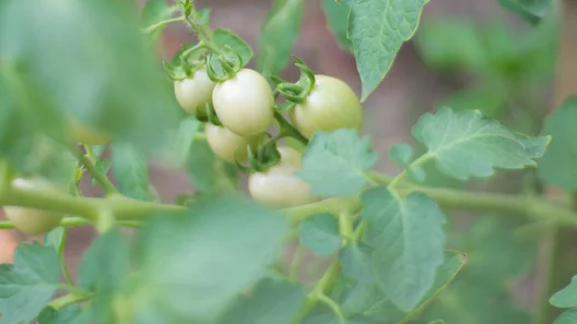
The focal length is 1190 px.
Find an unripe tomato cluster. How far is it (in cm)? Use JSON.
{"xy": [257, 118], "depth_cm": 40.7}
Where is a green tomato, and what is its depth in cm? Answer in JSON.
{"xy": [327, 108], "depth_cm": 42.0}
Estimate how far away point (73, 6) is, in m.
0.290
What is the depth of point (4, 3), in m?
0.297
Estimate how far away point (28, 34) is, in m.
0.292
